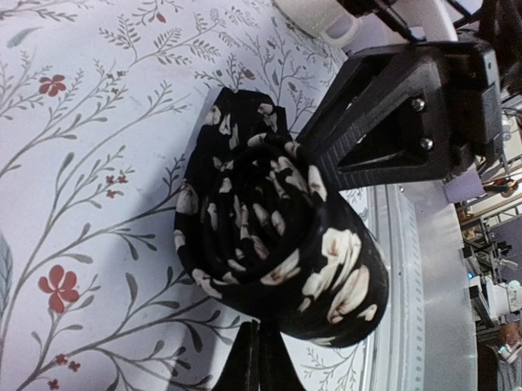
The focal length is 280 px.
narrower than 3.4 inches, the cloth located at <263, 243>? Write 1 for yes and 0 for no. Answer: 1
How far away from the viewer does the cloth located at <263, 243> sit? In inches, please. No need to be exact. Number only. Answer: 4
